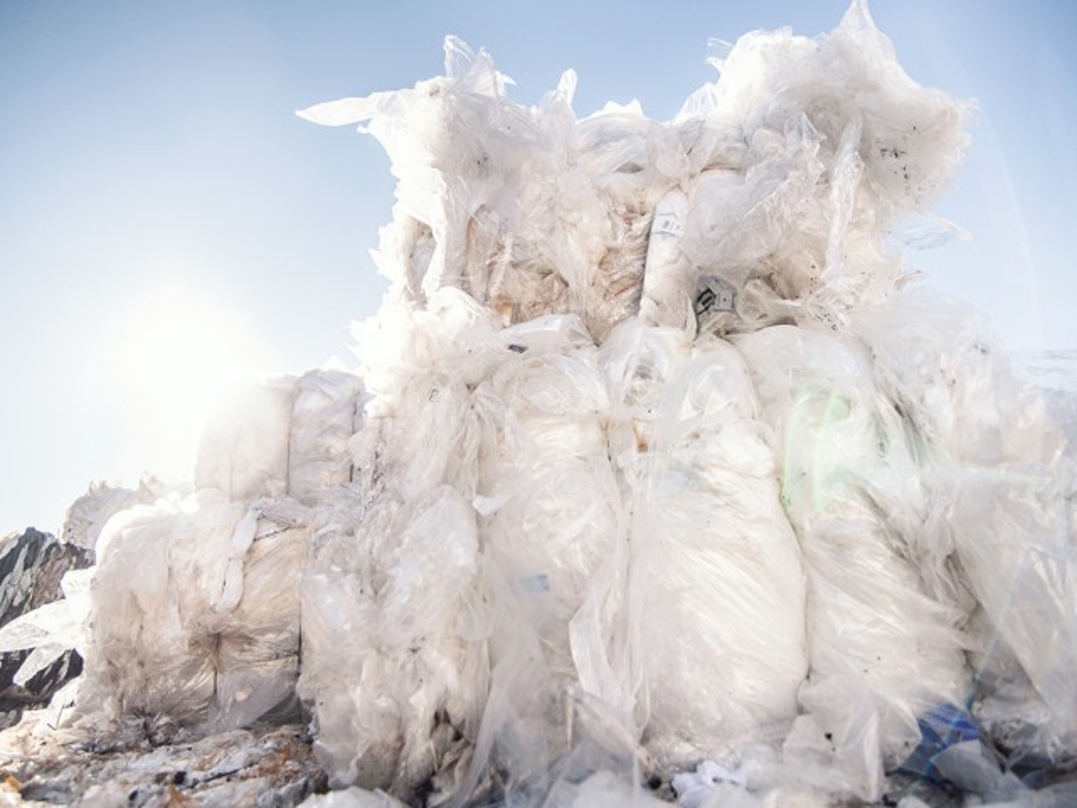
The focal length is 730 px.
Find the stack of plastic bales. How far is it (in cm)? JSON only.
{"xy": [221, 566], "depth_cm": 343.2}
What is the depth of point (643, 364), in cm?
303.8
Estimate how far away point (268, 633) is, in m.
3.606
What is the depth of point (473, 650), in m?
2.664
